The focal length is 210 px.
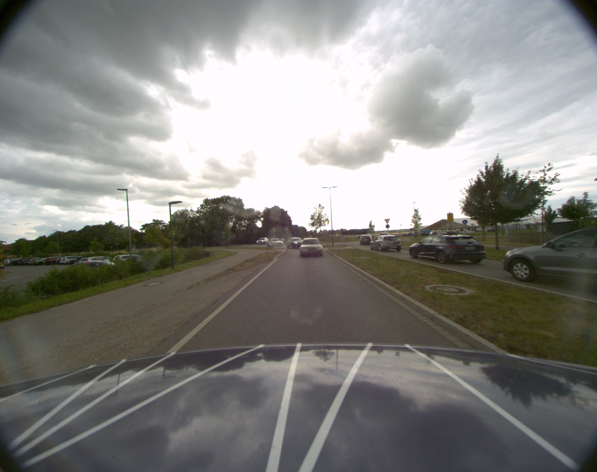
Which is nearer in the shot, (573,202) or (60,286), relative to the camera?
(60,286)

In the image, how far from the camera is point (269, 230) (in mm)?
72977

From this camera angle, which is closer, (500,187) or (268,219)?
(500,187)

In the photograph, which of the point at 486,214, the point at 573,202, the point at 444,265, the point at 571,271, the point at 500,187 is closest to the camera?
the point at 571,271

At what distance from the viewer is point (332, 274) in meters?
8.96

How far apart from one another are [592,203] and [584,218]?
2.45 m

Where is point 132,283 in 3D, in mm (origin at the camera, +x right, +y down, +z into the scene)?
(-7590, 2047, 9519)

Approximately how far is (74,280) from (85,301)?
18.2ft

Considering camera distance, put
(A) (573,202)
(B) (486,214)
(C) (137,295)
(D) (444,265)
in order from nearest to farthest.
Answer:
(C) (137,295), (D) (444,265), (B) (486,214), (A) (573,202)

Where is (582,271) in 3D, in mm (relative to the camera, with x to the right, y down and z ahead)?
(6508, 758, 4827)

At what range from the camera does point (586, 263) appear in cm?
474

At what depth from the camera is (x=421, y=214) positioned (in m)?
33.9

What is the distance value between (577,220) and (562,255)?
156 ft

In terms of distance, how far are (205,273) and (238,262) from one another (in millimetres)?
4155

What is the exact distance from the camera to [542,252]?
5733 millimetres

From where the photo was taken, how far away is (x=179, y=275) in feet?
36.9

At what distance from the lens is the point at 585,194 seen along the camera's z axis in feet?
104

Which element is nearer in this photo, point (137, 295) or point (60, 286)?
point (137, 295)

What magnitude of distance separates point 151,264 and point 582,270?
19.2 meters

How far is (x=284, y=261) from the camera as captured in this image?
1455 cm

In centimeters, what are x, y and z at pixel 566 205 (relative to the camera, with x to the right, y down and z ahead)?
(4907, -610, 3849)

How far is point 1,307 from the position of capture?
8827 millimetres

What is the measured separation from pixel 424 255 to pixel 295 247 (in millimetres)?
18431
